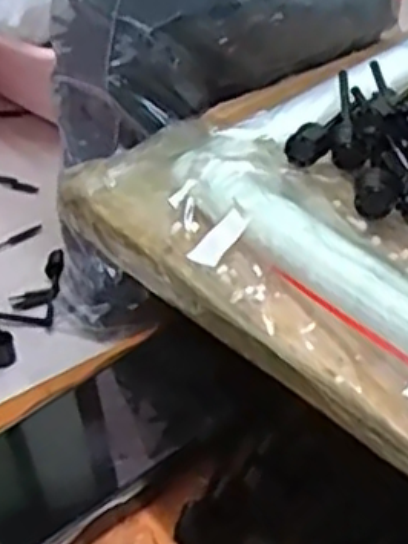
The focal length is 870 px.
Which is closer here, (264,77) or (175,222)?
(175,222)

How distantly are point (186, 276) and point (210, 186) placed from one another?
0.040 metres

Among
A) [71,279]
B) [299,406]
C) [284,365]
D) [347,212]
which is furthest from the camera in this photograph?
[71,279]

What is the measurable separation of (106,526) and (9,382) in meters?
0.126

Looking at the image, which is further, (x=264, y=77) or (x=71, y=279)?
(x=71, y=279)

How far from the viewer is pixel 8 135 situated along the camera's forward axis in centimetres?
71.8

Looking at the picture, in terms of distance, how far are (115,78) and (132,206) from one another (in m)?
0.107

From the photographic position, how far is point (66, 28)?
18.82 inches

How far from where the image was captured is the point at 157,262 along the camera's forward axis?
1.090 feet

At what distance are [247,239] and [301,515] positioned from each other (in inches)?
5.38

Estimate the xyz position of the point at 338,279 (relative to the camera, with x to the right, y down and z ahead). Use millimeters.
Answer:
(44, 2, 284)

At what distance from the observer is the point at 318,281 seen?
0.946 ft

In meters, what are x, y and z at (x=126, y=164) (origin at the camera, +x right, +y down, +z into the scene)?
(-0.034, -0.047, 0.378)

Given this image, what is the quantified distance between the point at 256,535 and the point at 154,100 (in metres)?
0.218

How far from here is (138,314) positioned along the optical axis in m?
0.502

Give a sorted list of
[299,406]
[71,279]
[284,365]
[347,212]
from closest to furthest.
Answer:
[284,365]
[347,212]
[299,406]
[71,279]

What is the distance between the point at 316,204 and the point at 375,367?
83mm

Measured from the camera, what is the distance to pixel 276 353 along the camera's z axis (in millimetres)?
283

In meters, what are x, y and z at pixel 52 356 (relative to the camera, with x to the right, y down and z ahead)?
(-0.084, 0.046, 0.501)

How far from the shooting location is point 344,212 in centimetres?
31.8

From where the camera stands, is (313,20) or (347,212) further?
(313,20)

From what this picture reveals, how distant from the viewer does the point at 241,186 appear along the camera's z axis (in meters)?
0.332

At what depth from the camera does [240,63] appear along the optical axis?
16.66 inches
